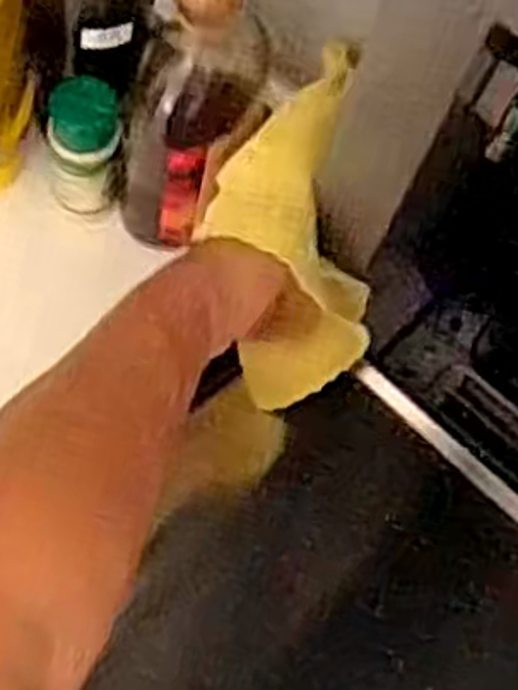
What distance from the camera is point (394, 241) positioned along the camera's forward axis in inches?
27.31

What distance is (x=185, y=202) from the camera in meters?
0.60

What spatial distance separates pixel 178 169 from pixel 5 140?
0.351ft

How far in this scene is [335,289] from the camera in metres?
0.56

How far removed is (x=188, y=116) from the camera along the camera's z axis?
1.809 feet

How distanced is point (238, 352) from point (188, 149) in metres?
0.11

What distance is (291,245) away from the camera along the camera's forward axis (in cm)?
51.3

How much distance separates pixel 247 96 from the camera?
565 mm

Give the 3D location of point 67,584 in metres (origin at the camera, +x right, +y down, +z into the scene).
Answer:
(-0.059, 0.074, 0.345)

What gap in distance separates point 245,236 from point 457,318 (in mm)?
239

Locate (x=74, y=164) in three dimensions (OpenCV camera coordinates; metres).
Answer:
(-0.100, -0.098, 0.598)

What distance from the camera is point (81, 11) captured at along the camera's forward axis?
0.55 meters

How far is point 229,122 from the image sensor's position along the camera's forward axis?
567 mm

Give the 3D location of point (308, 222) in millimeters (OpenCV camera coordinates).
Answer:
(22, -56, 515)

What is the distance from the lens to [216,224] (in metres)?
0.52
